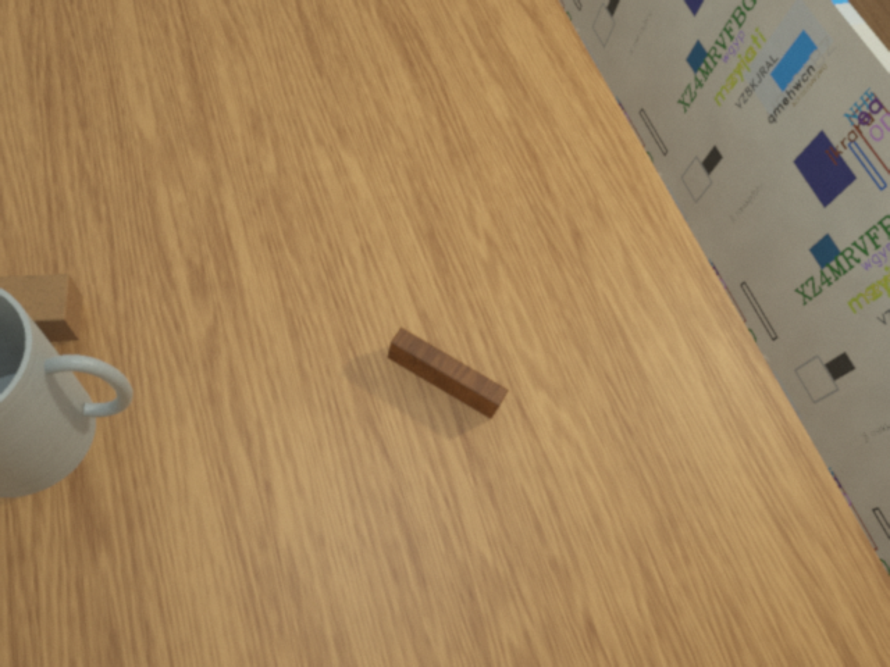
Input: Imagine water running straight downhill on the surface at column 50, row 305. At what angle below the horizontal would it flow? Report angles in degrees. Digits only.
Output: 0
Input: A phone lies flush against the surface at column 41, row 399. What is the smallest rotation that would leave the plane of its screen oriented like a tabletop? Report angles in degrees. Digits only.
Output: 90
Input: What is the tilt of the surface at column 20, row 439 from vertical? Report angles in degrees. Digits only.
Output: 0
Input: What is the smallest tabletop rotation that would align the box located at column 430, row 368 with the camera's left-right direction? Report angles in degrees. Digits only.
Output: 29
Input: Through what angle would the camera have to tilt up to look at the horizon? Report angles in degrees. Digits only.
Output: 61
